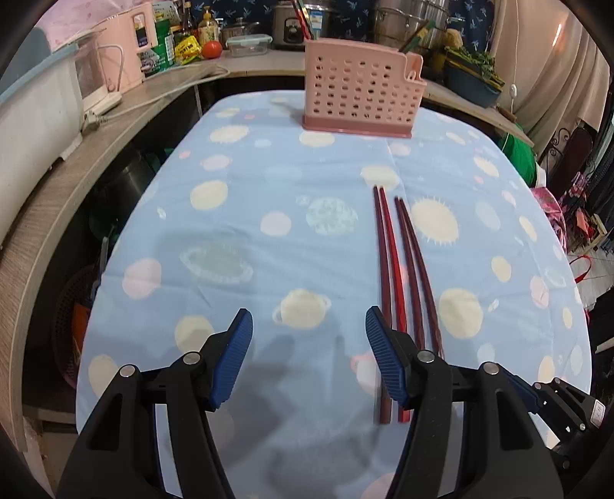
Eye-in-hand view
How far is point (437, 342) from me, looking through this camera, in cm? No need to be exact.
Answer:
Looks like 16 centimeters.
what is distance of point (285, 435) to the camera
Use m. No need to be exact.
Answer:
I'd estimate 0.13 meters.
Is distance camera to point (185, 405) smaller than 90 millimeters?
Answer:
yes
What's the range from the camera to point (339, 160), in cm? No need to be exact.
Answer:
It's about 29 centimeters away.
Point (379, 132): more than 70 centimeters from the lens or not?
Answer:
no
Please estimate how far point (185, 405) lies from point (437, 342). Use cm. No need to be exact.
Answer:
19 centimeters
